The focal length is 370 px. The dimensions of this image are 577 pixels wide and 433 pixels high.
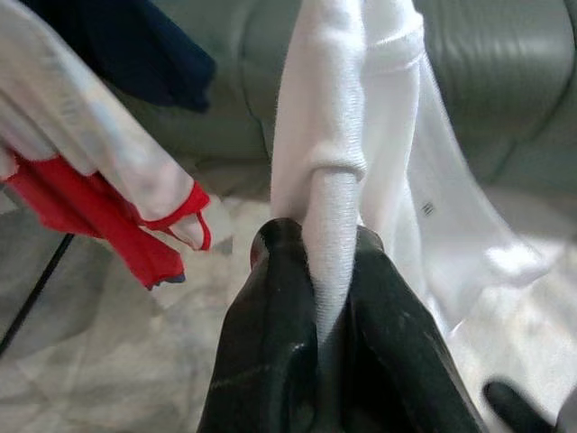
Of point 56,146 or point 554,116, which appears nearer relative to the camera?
point 56,146

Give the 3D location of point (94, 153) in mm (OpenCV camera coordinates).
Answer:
(-177, -56, 326)

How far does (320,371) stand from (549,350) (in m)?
0.818

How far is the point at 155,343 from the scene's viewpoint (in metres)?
0.773

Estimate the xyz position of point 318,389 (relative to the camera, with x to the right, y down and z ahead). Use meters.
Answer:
(0.005, 0.029, 0.062)

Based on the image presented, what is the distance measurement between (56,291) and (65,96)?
0.713m

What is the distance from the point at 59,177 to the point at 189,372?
1.674 ft

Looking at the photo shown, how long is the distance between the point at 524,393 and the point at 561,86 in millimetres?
523

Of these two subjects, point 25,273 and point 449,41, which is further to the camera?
point 25,273

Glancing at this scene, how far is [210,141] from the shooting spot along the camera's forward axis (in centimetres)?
85.3

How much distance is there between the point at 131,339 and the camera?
78.2 cm

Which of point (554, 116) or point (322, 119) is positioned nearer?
point (322, 119)

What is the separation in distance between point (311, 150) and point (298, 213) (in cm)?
1.6

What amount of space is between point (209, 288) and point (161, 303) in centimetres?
11.1

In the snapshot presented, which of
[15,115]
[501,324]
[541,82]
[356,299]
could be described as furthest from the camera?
[501,324]

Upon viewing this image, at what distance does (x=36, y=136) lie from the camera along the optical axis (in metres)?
0.338

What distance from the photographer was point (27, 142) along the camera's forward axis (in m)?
0.342

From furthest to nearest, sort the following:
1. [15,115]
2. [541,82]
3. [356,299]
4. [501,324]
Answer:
[501,324], [541,82], [15,115], [356,299]

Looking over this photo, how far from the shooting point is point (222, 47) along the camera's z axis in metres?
0.617

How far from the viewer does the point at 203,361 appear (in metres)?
0.743

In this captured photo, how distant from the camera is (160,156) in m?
0.350

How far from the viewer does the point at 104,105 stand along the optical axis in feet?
0.993

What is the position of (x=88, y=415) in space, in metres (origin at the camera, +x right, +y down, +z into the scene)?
(-0.409, 0.402, 0.731)
